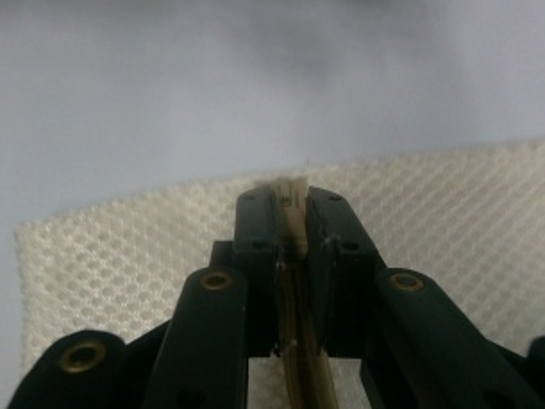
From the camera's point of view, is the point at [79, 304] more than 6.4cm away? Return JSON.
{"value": true}
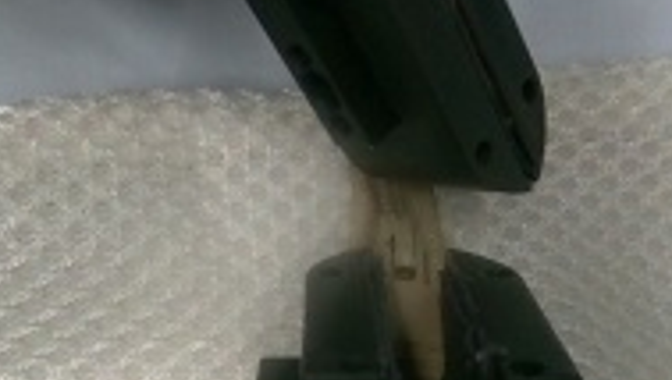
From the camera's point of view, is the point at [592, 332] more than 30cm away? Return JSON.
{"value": false}
